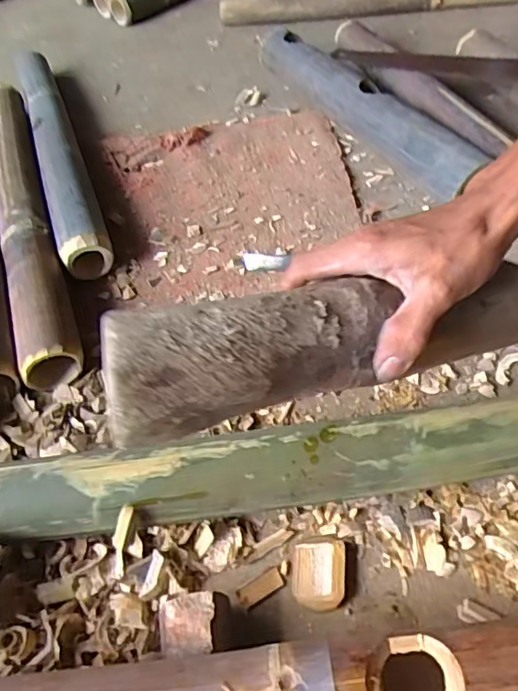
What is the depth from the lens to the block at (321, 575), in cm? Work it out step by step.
Opposite edges: (318, 538), (318, 611)
Real span parallel to the image plane ≈ 5.6 cm
Span in pixels = 611 - 538 = 73 px
Focal length ≈ 540 px
Distance = focal length * real span / span in pixels = 540 * 5.6 / 73 = 41.4 cm
